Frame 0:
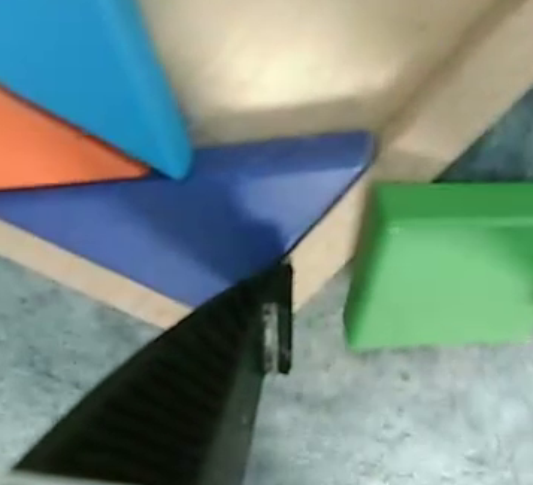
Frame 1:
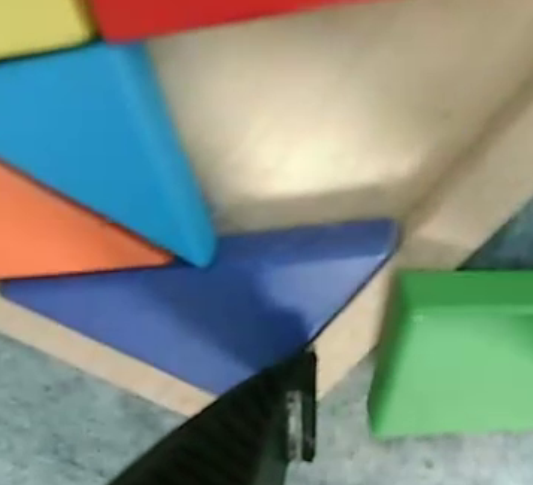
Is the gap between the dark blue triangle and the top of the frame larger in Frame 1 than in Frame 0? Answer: yes
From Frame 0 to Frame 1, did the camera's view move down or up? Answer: up
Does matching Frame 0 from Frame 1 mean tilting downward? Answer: yes
